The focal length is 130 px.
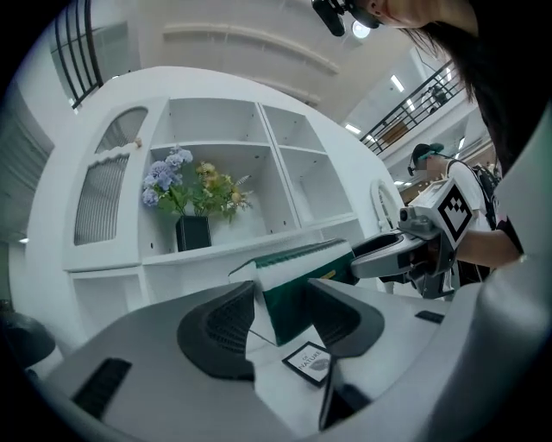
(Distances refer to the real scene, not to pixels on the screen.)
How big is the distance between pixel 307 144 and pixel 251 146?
39.8cm

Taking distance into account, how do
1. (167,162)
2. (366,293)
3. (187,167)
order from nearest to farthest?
(366,293), (167,162), (187,167)

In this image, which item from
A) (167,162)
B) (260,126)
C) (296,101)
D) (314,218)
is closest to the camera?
(167,162)

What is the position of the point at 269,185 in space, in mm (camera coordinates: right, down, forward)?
(-29, -128, 483)

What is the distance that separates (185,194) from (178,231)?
0.428 ft

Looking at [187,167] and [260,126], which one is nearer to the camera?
[187,167]

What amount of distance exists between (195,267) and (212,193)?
0.29 m

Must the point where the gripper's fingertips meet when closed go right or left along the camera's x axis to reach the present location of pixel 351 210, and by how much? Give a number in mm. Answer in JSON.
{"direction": "right", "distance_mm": 300}

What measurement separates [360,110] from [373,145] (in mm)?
1562

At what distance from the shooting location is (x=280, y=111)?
57.7 centimetres

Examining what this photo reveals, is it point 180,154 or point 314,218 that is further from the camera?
point 314,218

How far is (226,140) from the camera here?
2.193 feet

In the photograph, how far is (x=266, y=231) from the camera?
1.884 ft

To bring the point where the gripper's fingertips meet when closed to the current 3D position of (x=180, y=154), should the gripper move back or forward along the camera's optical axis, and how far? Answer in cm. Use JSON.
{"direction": "forward", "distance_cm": 16.8}

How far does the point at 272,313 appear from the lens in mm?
87

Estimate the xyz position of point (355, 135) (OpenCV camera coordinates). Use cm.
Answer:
(324.9, -347.4, 437.1)

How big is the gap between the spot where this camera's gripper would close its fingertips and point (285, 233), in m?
0.24

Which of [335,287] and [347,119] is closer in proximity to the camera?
[335,287]

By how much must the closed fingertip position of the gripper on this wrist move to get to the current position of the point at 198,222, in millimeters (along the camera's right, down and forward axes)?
(-258, -42, 269)

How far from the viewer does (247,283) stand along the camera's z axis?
8.7 cm

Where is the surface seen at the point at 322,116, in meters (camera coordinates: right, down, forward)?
(0.570, -1.297, 1.361)

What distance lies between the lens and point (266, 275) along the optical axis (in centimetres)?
8.9

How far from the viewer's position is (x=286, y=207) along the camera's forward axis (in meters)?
0.40

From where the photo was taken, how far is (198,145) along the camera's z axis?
1.092 ft

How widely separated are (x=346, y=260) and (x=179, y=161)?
1.326 ft

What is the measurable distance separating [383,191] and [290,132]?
4.102 ft

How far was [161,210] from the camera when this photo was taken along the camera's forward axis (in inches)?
11.49
